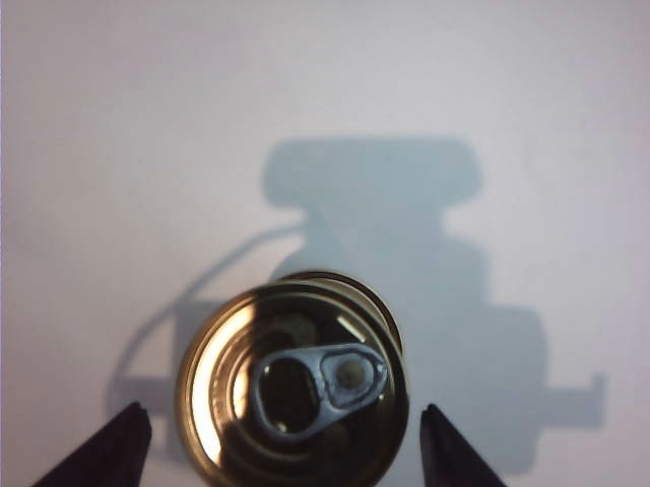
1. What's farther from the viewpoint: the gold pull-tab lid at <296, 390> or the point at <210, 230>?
point at <210, 230>
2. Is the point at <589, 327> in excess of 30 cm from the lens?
No.
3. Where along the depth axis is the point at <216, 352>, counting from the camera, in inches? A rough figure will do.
4
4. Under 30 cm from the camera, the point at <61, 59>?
Yes.
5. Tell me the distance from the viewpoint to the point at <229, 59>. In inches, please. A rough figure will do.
7
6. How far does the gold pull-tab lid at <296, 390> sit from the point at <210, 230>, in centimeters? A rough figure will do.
9
